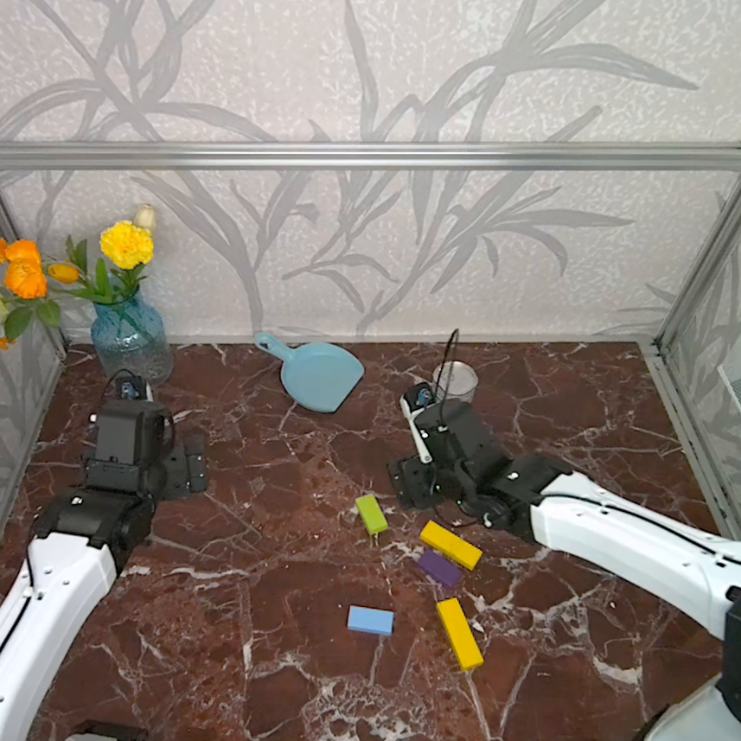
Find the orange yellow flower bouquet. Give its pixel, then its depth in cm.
(32, 288), 80.8 cm
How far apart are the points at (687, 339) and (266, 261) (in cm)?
81.1
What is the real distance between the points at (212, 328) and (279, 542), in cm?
48.4
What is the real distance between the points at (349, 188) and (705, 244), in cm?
62.5
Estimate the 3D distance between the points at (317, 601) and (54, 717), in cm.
36.6
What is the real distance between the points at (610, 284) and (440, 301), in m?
0.314
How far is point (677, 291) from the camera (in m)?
1.189
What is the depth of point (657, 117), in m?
0.944
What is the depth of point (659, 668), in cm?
85.7
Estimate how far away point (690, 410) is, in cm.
118.2
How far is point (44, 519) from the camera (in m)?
0.546
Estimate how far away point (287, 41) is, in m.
0.862
